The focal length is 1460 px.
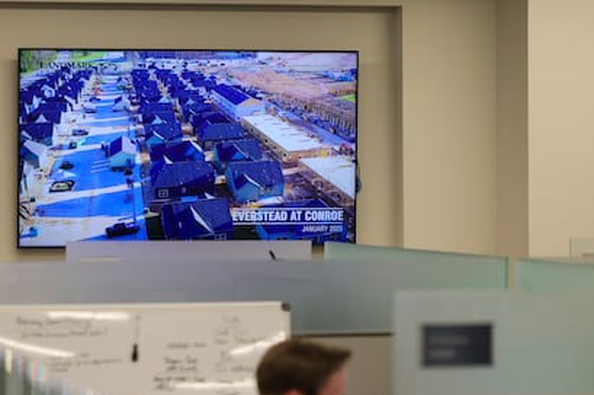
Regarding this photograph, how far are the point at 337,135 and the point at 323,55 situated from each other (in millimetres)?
496

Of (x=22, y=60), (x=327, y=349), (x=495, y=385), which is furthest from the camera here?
(x=22, y=60)

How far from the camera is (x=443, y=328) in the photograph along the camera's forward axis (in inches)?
102

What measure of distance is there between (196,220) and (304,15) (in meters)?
1.44

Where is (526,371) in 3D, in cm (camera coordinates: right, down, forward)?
(41, 31, 264)

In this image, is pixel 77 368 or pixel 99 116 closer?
pixel 77 368

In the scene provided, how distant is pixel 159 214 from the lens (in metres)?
8.68

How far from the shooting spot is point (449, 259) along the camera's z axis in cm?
503

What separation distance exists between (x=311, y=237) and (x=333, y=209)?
0.71ft

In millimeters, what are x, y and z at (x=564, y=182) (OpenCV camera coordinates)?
(1569, -89, 8584)

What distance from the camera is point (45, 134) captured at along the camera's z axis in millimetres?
8580

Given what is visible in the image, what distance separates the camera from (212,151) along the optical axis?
8.78 meters

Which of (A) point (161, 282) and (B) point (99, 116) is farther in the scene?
(B) point (99, 116)

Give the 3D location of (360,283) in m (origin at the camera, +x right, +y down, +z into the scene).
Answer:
(0.22, 0.29, 4.96)

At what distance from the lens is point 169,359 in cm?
453

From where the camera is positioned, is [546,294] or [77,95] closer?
[546,294]

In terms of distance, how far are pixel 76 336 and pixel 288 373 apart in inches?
51.6

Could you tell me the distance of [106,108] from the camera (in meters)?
8.63

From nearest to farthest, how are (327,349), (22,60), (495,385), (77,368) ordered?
(495,385), (327,349), (77,368), (22,60)

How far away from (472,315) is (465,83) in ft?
21.4

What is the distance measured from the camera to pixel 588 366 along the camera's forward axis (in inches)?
106

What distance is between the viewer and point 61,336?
14.6ft

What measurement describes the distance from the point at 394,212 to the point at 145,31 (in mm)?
1904
